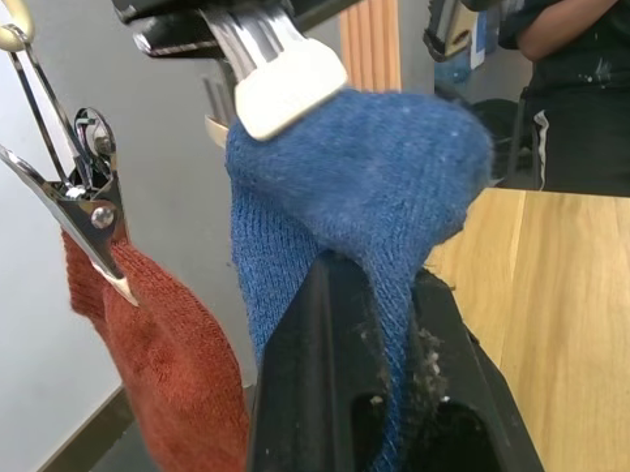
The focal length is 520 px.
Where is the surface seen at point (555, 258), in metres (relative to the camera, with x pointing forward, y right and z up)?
(0.406, 0.189, -0.018)

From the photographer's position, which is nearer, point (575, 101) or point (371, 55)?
point (371, 55)

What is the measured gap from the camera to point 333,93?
8.6cm

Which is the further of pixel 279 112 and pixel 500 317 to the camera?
pixel 500 317

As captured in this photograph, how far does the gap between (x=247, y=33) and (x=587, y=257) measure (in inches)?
14.85

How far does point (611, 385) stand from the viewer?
0.300 metres

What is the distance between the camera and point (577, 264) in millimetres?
392

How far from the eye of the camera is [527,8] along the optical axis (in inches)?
37.10

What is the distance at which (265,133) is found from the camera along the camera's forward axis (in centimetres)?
8.5

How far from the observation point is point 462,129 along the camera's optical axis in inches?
3.19

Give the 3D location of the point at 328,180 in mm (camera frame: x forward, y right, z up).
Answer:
(84, 2, 9)

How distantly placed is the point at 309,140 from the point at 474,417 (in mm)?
48

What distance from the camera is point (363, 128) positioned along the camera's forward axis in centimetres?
8.3

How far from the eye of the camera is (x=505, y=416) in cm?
6.5

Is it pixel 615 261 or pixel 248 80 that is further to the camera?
pixel 615 261

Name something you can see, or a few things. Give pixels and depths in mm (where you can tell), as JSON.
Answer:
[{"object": "clip", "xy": [281, 78], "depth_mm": 90}, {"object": "rust red sock", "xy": [168, 376]}]

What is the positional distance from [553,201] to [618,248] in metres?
0.089

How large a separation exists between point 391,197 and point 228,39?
44 mm
